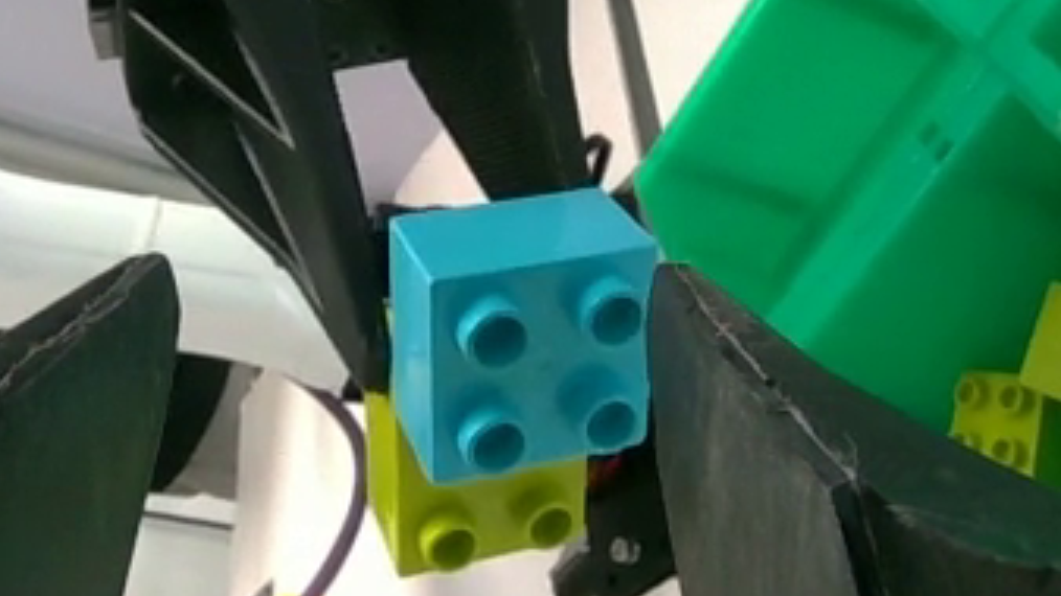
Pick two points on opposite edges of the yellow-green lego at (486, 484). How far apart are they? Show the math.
Physical size ~ 3.3 cm
Edge pixels: (371, 484), (585, 484)
Size in pixels = 585 - 371 = 214 px
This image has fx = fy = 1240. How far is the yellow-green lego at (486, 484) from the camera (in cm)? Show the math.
Distance = focal length * physical size / size in pixels = 1240 * 3.3 / 214 = 19.1 cm
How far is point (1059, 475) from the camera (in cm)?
35.8
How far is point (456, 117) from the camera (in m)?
0.227
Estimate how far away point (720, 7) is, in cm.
62.8
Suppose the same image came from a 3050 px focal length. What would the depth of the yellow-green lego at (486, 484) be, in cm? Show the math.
Distance = focal length * physical size / size in pixels = 3050 * 3.3 / 214 = 47.0 cm
